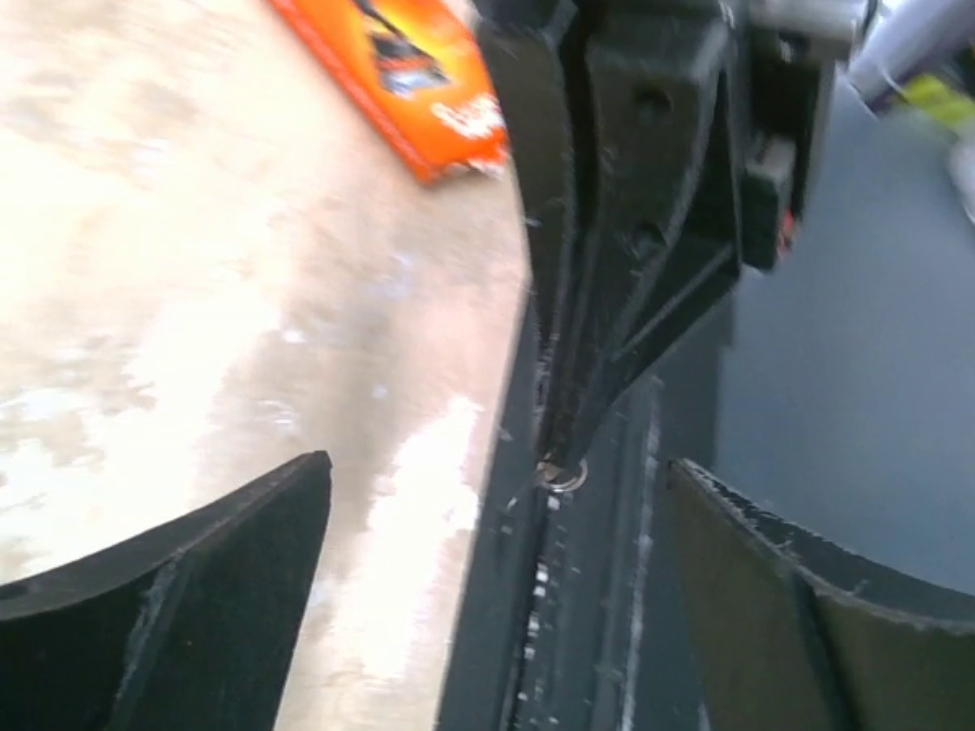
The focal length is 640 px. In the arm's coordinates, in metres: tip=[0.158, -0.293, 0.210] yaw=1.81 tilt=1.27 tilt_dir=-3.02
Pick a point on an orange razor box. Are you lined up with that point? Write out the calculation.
Orange razor box: at (386, 39)
Spot straight below the gripper: (364, 559)
Gap right in the image ≈ -0.024 m, after correcting for the viewing angle (in raw pixels, the point is right of the landing spot)
Gap up in the image ≈ 0.323 m
Image right, in the arm's axes = (cos(yaw), sin(yaw)) = (cos(1.81), sin(1.81)) = (-0.237, 0.972)
Image up, in the arm's axes = (-sin(yaw), cos(yaw)) = (-0.972, -0.237)
Move = gap right × image right + gap up × image up = -0.024 × (-0.237, 0.972) + 0.323 × (-0.972, -0.237) = (-0.308, -0.100) m
Target = tip + move = (0.158, -0.293) + (-0.308, -0.100) = (-0.150, -0.393) m
Distance to move = √((-0.308)² + (-0.100)²) = 0.324 m
Lined up (within 0.02 m)? 0.324 ≥ 0.02, so no
